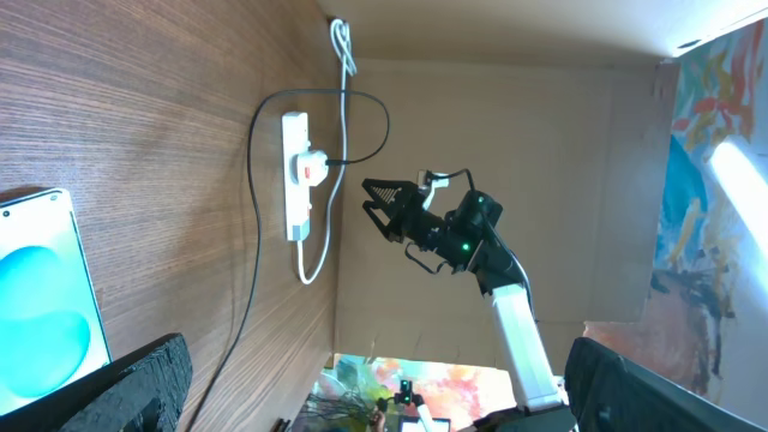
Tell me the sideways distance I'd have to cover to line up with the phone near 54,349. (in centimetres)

Left 19.8 cm.

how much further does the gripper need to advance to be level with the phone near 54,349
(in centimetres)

10.2 cm.

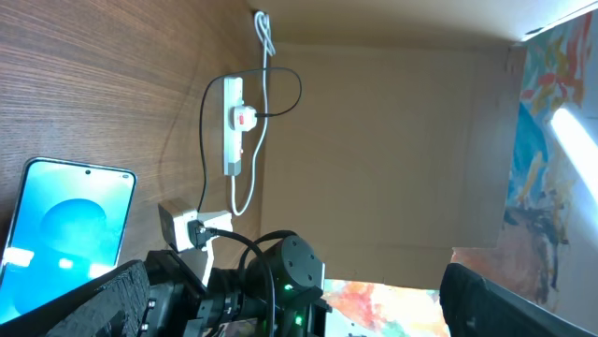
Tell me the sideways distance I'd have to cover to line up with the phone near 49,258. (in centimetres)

Left 18.6 cm.

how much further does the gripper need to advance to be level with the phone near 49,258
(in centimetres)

10.0 cm.

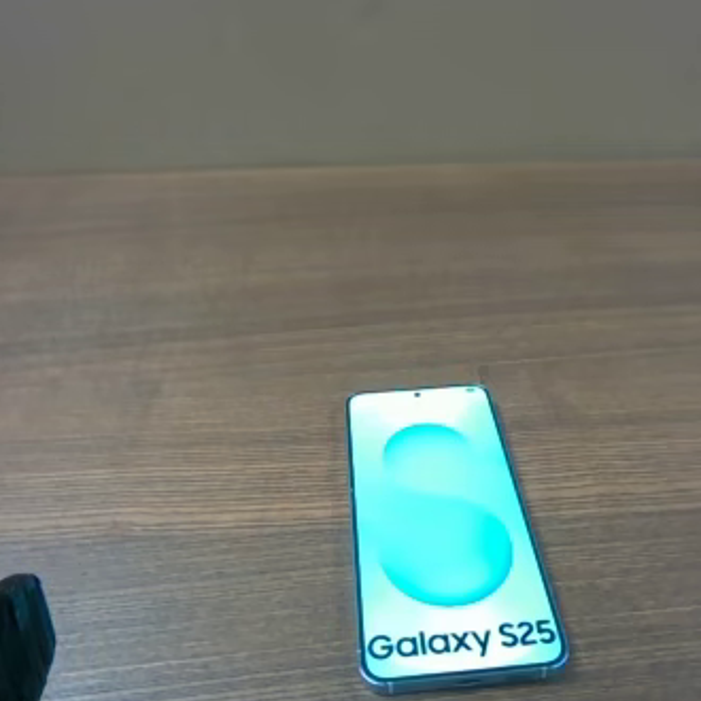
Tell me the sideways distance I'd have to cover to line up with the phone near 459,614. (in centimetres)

Right 2.3 cm.

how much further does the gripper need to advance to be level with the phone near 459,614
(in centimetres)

10.5 cm.

